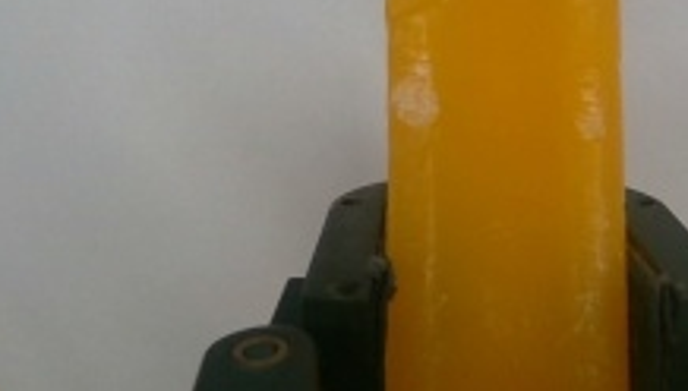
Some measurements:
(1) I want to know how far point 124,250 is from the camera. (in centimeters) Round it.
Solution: about 22 cm
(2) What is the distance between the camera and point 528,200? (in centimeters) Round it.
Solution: about 8 cm
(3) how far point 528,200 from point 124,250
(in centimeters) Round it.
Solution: about 16 cm
